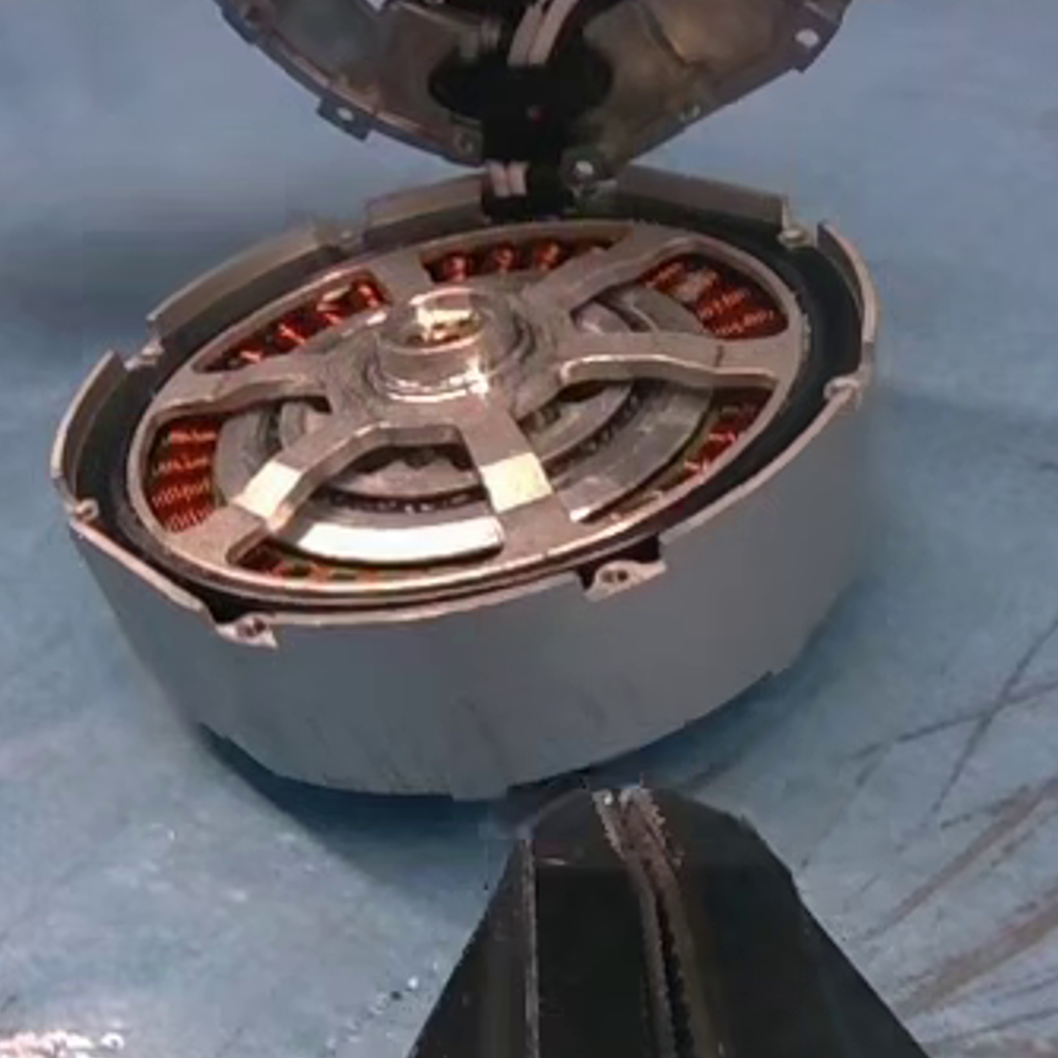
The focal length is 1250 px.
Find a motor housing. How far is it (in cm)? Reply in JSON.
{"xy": [492, 641], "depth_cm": 12.3}
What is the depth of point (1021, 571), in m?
0.154
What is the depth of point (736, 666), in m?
0.135
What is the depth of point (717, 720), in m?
0.147
